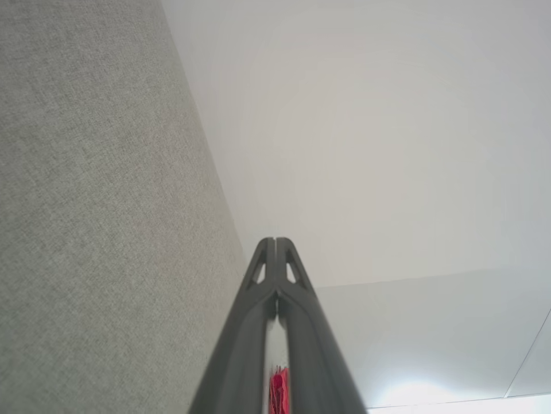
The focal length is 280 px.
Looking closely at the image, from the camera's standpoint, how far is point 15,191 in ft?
0.450

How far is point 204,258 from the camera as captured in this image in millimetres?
325

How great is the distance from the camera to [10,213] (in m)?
0.134

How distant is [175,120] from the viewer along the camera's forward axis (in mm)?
314

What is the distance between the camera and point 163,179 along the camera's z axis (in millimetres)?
264

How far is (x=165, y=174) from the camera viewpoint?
0.270 m

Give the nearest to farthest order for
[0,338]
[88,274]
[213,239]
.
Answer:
[0,338] < [88,274] < [213,239]

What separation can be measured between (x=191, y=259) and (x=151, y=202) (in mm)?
80

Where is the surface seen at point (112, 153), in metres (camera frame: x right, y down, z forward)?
(-0.118, -0.039, 0.203)

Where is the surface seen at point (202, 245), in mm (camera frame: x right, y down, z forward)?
(-84, 45, 328)

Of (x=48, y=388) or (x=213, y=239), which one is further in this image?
(x=213, y=239)

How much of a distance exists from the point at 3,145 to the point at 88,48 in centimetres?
10.1

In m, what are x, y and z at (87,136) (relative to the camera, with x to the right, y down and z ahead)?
(-0.123, -0.046, 0.182)

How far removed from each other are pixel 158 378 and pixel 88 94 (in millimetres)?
213

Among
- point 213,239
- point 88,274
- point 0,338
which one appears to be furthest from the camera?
point 213,239

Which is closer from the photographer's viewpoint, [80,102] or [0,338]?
[0,338]

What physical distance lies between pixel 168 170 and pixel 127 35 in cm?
12.4

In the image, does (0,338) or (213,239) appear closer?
(0,338)

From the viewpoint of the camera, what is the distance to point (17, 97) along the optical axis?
0.142 m

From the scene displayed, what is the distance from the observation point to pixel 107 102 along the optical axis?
205 mm

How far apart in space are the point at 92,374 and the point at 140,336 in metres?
0.042

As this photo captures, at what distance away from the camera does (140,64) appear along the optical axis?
25.6 centimetres

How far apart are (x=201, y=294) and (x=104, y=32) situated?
0.252 m
